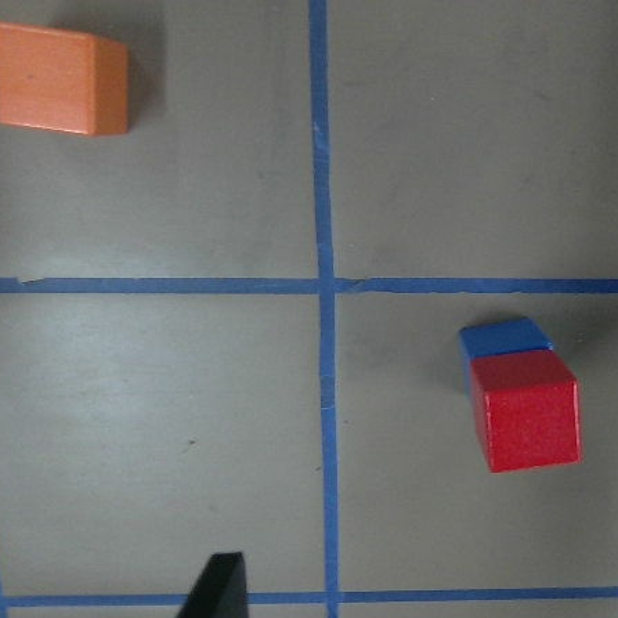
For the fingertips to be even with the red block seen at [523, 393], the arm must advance 0.171 metres.
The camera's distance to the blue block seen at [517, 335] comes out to 0.390 metres.
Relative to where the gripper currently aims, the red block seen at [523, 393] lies 0.056 metres to the right and 0.007 metres up.
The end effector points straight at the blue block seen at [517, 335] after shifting 0.065 metres to the right and 0.030 metres up.
